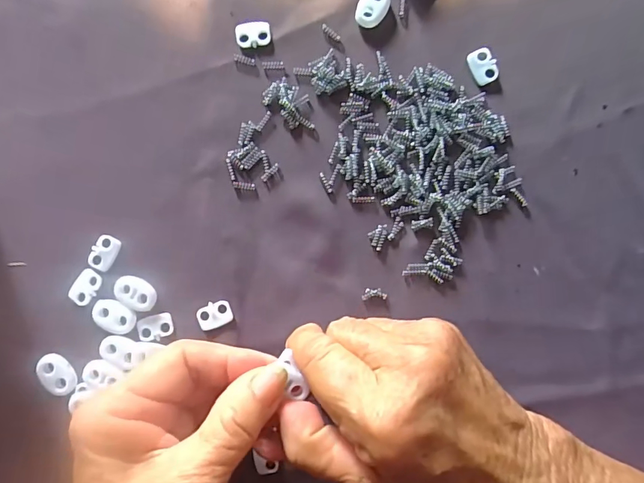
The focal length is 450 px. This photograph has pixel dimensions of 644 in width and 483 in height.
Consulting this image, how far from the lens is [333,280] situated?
24.0 cm

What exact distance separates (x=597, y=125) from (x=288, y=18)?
17.7cm

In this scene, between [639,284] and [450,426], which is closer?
[450,426]

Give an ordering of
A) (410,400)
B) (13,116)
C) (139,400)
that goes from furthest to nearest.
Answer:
(13,116) > (139,400) > (410,400)

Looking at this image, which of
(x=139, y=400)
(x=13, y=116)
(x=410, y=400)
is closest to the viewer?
(x=410, y=400)

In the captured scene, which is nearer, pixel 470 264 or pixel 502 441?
pixel 502 441

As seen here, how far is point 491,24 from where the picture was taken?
0.247 m

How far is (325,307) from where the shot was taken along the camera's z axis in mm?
239

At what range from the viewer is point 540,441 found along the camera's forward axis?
183 mm

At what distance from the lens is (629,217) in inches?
9.51

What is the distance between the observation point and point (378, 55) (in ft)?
0.791

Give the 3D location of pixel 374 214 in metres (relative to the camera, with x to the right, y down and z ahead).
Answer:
(0.028, -0.015, 0.242)

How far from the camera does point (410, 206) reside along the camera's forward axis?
0.787 ft

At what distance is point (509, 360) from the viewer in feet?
0.797

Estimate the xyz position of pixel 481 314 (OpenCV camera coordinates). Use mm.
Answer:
(86, 40, 242)

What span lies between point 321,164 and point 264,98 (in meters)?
0.047

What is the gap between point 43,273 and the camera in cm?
23.7

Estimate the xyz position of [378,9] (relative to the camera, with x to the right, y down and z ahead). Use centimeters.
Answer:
(3.0, -12.3, 23.7)

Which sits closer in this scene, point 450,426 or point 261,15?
point 450,426

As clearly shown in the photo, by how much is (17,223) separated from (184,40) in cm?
13.2

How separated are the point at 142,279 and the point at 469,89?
20.3cm

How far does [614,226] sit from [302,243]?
0.551 feet

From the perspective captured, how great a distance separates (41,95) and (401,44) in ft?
0.633
